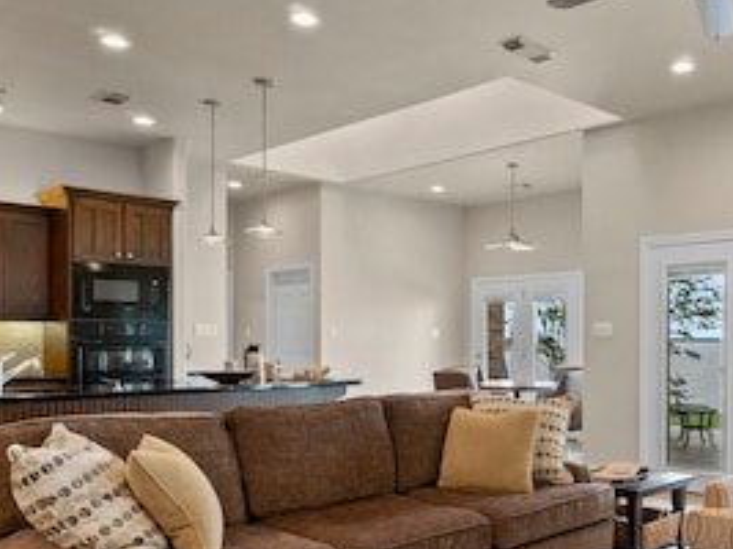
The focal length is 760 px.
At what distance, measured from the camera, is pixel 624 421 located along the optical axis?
5.92 meters

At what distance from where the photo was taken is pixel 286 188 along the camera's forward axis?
10.2 m

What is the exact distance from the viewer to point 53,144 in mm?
7909

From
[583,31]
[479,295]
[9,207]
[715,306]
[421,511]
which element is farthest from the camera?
[479,295]

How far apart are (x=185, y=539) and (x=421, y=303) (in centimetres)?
782

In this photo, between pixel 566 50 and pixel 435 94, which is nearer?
pixel 566 50

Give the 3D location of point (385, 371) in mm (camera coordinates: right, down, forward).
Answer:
(299, 1253, 9803)

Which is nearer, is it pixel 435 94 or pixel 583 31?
pixel 583 31

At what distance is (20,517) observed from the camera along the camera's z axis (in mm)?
2915

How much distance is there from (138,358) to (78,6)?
3.34 metres

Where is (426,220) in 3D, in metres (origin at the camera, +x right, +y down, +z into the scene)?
(0.88, -0.70, 10.49)

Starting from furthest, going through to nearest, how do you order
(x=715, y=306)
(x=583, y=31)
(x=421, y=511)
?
1. (x=715, y=306)
2. (x=583, y=31)
3. (x=421, y=511)

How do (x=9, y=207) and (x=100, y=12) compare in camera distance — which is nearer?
(x=100, y=12)

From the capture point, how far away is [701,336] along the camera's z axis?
553 cm

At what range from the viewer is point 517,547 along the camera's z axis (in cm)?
318

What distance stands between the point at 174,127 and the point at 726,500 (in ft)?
19.4

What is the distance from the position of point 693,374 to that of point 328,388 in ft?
9.35

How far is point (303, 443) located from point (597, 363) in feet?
11.8

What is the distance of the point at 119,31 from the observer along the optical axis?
522 cm

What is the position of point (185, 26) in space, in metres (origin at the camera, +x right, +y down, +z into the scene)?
(-0.96, -1.41, 5.01)

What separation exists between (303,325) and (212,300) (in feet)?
6.63

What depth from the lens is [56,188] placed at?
752 cm

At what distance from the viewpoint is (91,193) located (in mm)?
7203
